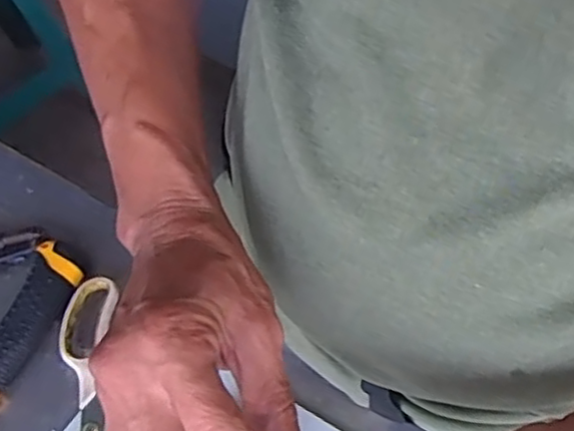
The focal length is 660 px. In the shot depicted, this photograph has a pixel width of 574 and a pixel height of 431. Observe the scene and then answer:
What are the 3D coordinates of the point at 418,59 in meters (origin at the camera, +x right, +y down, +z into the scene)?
(0.052, -0.058, 0.260)

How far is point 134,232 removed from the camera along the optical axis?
12.65 inches

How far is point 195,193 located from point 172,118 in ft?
0.144

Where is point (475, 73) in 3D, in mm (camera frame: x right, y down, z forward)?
(70, -51, 245)

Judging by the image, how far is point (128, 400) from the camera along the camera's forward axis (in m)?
0.251

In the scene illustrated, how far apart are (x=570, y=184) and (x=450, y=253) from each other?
0.052 meters

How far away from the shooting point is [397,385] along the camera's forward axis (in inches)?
13.00

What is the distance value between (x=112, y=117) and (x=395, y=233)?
0.158 metres

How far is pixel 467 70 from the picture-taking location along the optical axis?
0.247m

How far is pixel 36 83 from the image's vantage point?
160.1 centimetres

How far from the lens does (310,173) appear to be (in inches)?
11.05

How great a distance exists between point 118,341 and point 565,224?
6.94 inches

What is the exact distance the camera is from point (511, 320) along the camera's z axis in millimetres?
262

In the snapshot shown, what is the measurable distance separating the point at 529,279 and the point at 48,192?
46.6cm

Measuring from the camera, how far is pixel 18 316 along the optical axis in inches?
20.19

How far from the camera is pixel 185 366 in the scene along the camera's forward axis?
0.239 metres

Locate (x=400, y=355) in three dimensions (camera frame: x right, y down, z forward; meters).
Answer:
(0.054, 0.067, 0.300)

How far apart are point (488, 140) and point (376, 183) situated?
4.7 centimetres
